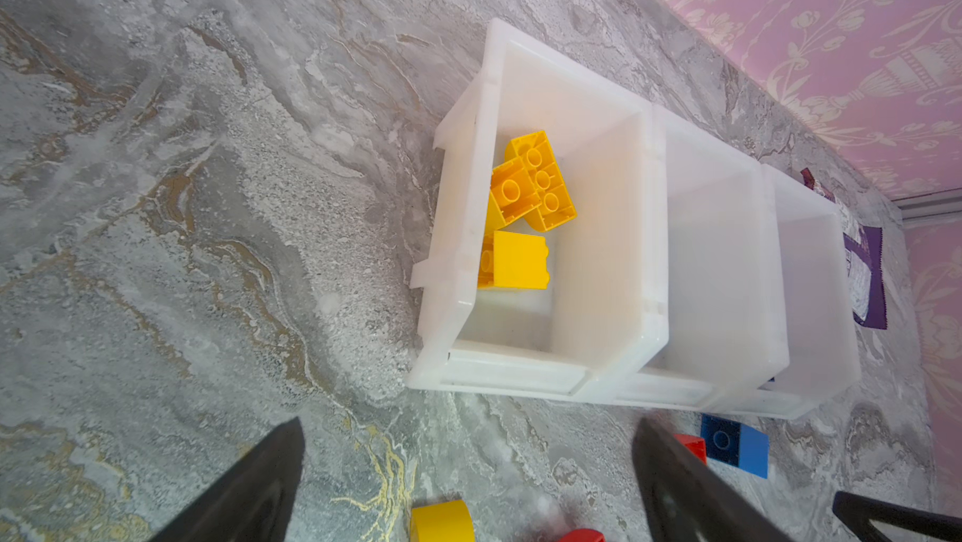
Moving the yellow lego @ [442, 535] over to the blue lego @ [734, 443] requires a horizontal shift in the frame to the right.
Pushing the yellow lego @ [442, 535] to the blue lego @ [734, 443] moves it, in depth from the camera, farther
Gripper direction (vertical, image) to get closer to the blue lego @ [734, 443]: down.
